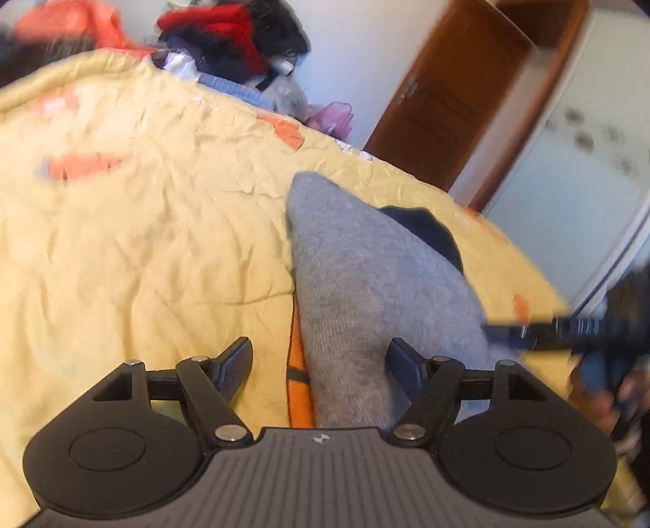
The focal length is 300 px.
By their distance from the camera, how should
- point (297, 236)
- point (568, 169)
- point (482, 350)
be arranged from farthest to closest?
point (568, 169), point (297, 236), point (482, 350)

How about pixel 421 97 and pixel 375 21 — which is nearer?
pixel 375 21

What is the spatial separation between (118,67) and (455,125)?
8.166 ft

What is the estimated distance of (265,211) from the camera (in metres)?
0.278

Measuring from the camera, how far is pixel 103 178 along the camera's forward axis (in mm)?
192

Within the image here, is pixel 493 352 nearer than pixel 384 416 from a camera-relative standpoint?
No

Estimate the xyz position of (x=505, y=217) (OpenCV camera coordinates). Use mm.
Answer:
(912, -261, 1283)

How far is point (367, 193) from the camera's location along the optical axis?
1.549ft

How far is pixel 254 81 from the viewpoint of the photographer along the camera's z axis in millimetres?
1490

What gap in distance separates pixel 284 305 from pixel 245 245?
0.059 m

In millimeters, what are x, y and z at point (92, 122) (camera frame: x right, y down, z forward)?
(-263, -173, 246)

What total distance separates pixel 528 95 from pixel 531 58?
48.5 cm

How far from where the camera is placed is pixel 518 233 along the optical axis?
1182 mm

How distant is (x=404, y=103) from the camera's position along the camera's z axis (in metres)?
2.025

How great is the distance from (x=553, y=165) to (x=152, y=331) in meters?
1.556

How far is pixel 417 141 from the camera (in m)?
2.226

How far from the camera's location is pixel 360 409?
124 millimetres

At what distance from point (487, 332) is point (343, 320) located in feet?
0.424

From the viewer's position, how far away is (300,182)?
29.7 centimetres

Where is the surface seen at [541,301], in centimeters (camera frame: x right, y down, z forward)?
(46.4, 6.5, 51.0)

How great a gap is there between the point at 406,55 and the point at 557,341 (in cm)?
242.9

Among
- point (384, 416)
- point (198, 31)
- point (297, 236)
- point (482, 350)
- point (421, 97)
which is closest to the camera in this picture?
point (384, 416)
